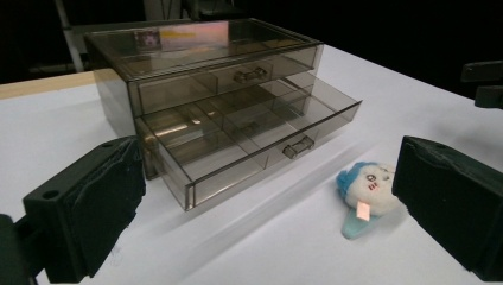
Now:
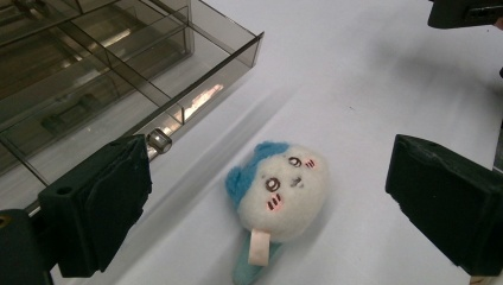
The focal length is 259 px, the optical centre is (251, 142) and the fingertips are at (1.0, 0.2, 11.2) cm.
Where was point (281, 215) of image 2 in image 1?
[377, 193]
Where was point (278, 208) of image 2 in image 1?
[375, 189]
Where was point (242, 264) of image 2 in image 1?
[349, 224]
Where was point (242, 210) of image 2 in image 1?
[351, 190]
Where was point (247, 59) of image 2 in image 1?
[347, 116]
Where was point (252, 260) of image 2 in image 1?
[359, 216]
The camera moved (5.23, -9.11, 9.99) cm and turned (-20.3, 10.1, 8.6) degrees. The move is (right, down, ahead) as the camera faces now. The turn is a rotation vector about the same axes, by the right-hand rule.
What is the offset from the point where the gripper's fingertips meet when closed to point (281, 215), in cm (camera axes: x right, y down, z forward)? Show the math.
In image 1: (377, 193)
Lens distortion: small
With the camera's turn undone = (377, 193) rotated by (20.3, -10.1, -8.6) degrees = (324, 85)
Disparity in y = 85 - 215 = -130 px
Pixels from centre = 85 - 142 = -57 px
Depth = (focal length * move down - pixels from centre * move ahead) / disparity = (259 * (-9.11) - (-57) * 9.99) / (-130) = (-2359.49 - (-569.43)) / (-130) = -1790.06 / (-130) = 13.8 cm
Right of the camera = (x - centre x) * depth / focal length = (281 - 251) * 13.8 / 259 = 1.6 cm
Down from the camera = (y - centre y) * depth / focal length = (215 - 142) * 13.8 / 259 = 3.9 cm
From the fingertips = (right, down, depth) - fingertips = (1.6, 3.9, 13.8) - (1.0, 0.2, 11.2) = (0.6, 3.7, 2.6) cm
Between the fingers? no
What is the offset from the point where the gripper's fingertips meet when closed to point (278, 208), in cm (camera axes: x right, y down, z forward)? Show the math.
In image 1: (375, 189)
Lens distortion: small
With the camera's turn undone = (375, 189) rotated by (20.3, -10.1, -8.6) degrees = (322, 81)
Disparity in y = 81 - 208 = -127 px
Pixels from centre = 81 - 142 = -61 px
Depth = (focal length * move down - pixels from centre * move ahead) / disparity = (259 * (-9.11) - (-61) * 9.99) / (-127) = (-2359.49 - (-609.39)) / (-127) = -1750.1 / (-127) = 13.8 cm
Right of the camera = (x - centre x) * depth / focal length = (278 - 251) * 13.8 / 259 = 1.4 cm
Down from the camera = (y - centre y) * depth / focal length = (208 - 142) * 13.8 / 259 = 3.5 cm
From the fingertips = (right, down, depth) - fingertips = (1.4, 3.5, 13.8) - (1.0, 0.2, 11.2) = (0.4, 3.3, 2.6) cm
Between the fingers? no
